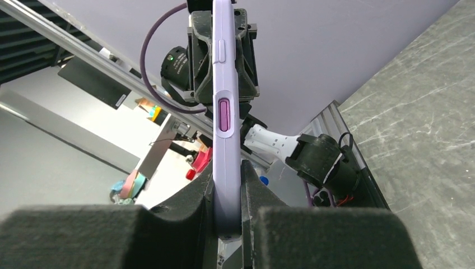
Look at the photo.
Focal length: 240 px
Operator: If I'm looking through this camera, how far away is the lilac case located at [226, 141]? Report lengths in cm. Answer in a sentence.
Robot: The camera is separated from the lilac case located at [226, 141] by 11.1 cm.
